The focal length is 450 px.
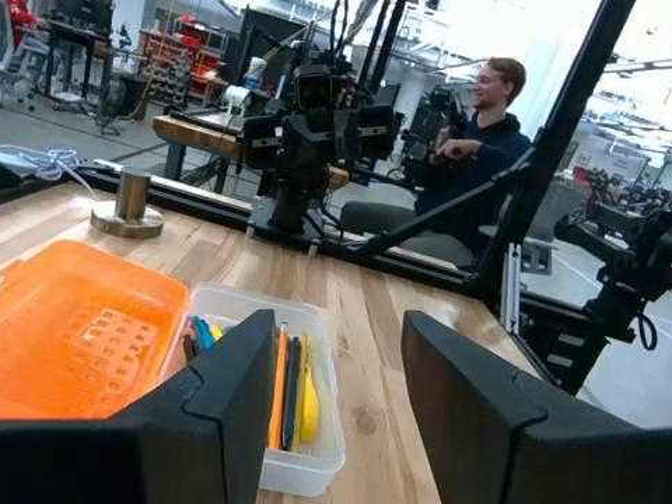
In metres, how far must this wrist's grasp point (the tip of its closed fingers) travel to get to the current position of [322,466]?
0.215

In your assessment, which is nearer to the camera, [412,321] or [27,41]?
[412,321]

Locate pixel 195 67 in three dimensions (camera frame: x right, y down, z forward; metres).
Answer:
(-1.341, -1.747, 4.228)

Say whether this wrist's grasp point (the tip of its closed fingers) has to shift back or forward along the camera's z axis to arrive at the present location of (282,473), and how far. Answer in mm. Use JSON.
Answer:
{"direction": "forward", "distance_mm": 173}

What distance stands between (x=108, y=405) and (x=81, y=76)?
199.32 inches

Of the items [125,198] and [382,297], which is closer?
[125,198]

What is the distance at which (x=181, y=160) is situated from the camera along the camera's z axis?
1.883 metres

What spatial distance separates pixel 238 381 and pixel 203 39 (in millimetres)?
4706

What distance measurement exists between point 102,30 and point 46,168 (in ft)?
14.319

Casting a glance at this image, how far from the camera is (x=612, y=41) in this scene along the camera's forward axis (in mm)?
697

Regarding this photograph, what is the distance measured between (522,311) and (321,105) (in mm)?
509

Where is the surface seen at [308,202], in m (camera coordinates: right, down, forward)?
(-0.047, -0.083, 0.760)

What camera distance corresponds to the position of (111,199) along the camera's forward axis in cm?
70.2

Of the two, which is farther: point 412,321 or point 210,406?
point 412,321

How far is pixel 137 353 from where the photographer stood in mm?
373

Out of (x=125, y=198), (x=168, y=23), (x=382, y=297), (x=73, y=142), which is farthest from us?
(x=168, y=23)

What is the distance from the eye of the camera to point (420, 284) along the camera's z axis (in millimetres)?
794

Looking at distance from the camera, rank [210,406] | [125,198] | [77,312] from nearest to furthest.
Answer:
[210,406] < [77,312] < [125,198]

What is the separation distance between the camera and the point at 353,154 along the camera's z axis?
0.586 metres

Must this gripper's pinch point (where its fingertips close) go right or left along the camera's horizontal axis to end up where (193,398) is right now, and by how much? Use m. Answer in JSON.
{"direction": "left", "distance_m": 0.023}

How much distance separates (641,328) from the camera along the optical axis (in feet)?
2.935

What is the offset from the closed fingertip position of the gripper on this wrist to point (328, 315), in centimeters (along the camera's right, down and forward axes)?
(-1.3, 5.9, 45.7)

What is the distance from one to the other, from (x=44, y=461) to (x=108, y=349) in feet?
1.231

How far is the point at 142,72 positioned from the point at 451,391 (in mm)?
4911

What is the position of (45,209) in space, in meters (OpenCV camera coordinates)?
(-0.403, -0.059, 0.599)

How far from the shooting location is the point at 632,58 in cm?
378.0

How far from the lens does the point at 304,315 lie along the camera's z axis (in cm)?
48.2
